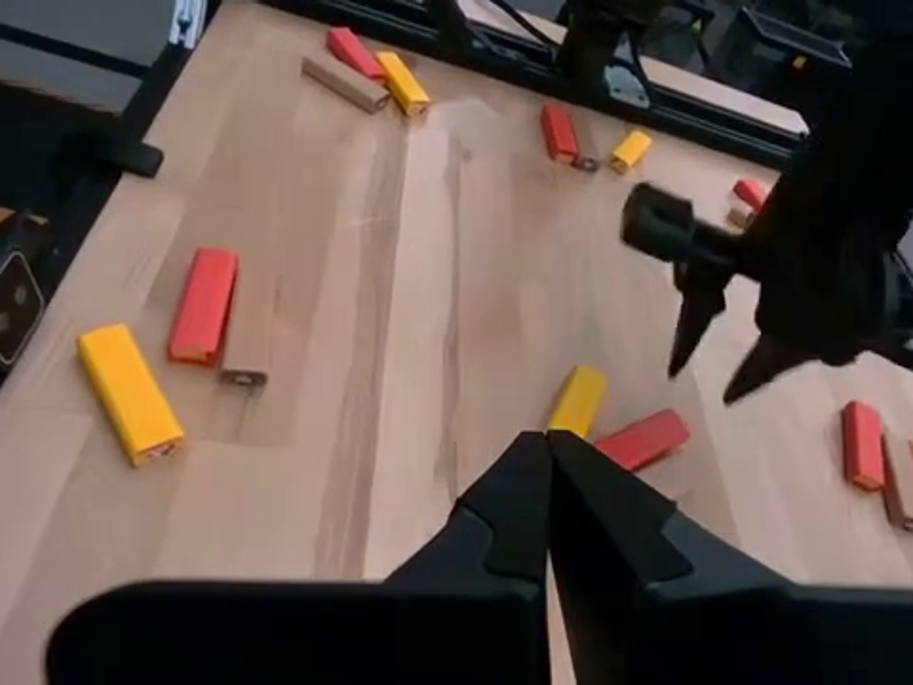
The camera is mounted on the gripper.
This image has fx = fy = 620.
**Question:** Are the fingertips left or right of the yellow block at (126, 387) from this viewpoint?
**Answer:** Right

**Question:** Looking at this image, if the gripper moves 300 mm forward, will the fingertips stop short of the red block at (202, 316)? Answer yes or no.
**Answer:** No

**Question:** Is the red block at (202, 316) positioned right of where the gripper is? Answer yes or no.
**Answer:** No

